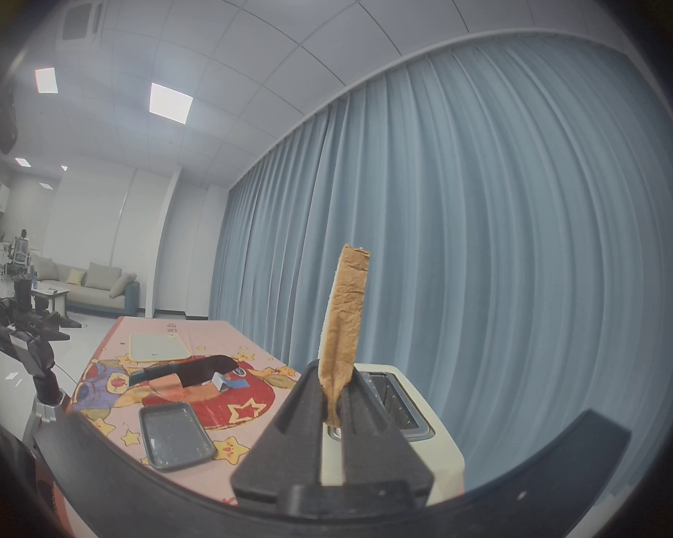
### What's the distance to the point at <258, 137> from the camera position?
Somewhere near 2.11 m.

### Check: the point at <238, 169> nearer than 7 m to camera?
Yep

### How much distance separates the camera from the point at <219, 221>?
The camera is 3.57 m from the point at <219, 221>.

